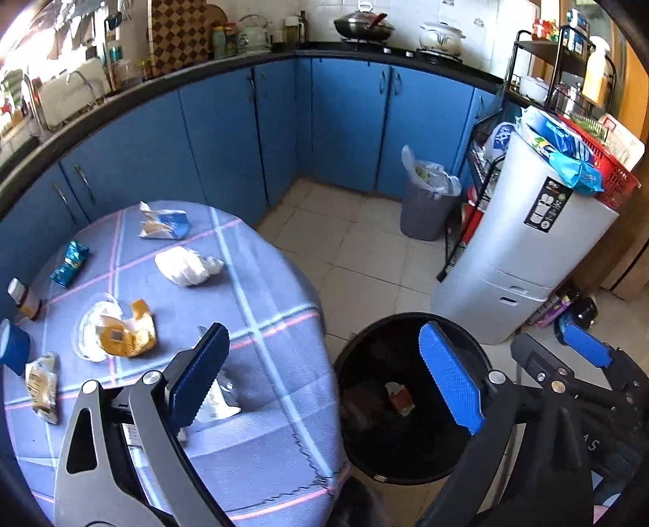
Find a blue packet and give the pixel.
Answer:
(70, 264)

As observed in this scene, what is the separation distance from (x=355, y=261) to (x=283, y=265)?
0.822 m

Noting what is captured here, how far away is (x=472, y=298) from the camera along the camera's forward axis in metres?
0.684

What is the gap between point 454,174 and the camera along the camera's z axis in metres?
1.076

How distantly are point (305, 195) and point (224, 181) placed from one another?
0.597m

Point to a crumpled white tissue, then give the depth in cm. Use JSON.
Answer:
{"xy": [187, 266], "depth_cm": 23.4}

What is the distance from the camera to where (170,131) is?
0.520 m

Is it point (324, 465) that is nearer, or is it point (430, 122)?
point (324, 465)

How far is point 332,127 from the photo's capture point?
113.8cm

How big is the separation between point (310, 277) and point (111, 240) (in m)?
0.774

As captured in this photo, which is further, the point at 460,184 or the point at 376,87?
the point at 460,184

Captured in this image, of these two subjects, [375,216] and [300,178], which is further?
[300,178]

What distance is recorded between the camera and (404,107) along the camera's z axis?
3.065 ft

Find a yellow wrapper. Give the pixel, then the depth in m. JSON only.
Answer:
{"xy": [125, 334], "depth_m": 0.187}

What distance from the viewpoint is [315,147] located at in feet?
4.141

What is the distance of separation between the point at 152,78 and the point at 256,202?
2.562 feet

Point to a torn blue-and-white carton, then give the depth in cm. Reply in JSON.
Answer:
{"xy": [164, 225], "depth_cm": 28.0}

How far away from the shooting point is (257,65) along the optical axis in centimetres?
70.9

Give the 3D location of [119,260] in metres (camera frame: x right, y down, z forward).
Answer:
(-0.290, -0.001, 0.268)

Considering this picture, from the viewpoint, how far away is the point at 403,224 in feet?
3.853

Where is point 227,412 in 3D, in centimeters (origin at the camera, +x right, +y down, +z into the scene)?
(-7.9, 12.6, 16.9)
